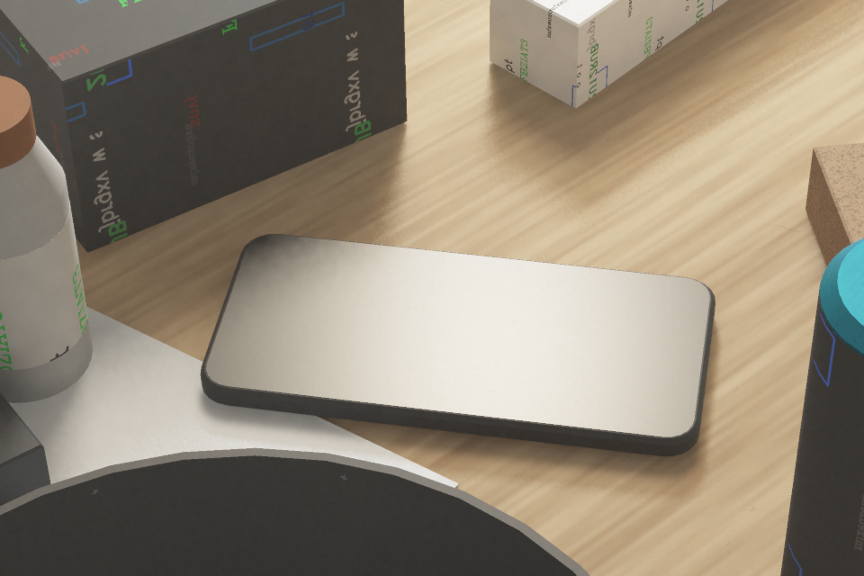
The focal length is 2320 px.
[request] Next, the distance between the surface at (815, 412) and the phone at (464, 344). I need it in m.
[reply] 0.172
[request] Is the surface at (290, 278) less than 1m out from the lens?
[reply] yes
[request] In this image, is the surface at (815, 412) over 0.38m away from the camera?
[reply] yes
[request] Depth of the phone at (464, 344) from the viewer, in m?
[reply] 0.747
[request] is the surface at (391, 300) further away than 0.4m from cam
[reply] yes
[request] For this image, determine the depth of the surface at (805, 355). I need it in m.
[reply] 0.754
